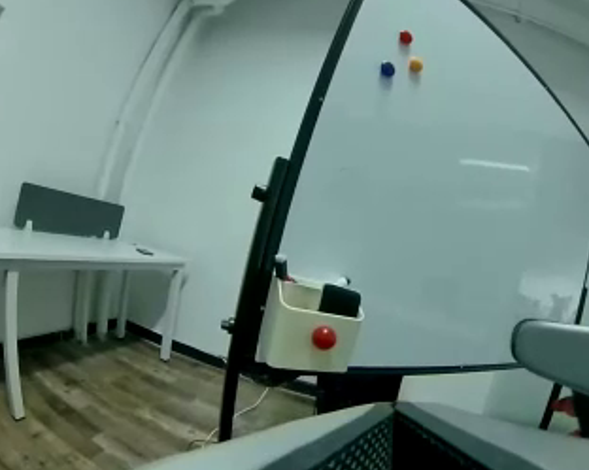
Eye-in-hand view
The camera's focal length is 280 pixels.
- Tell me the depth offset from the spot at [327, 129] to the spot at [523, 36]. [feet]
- 3.9 ft
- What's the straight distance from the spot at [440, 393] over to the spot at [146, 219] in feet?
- 8.4 ft
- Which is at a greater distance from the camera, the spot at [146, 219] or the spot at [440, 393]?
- the spot at [146, 219]
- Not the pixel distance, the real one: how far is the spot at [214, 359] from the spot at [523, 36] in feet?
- 12.0 ft
